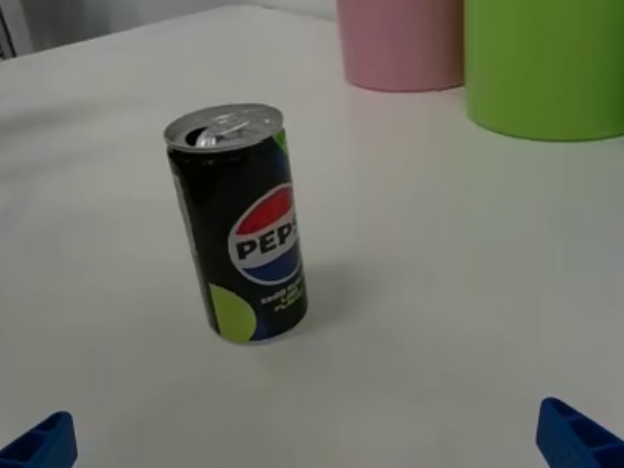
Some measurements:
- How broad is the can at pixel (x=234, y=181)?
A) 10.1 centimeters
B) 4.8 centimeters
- B)
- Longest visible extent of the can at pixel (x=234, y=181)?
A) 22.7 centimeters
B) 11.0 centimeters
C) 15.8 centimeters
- B)
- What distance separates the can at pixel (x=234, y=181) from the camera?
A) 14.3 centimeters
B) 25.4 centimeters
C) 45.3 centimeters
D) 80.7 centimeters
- B)
